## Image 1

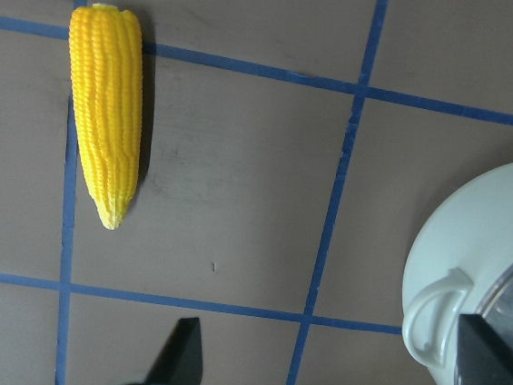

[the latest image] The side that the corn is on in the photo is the left.
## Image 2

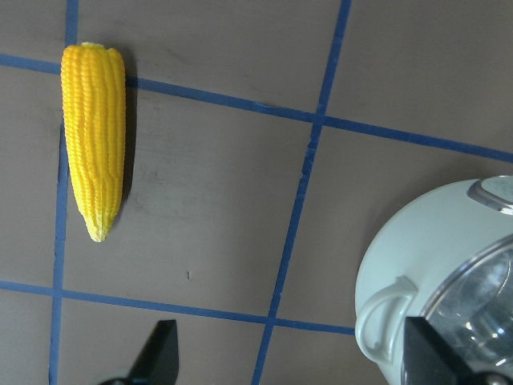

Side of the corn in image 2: left.
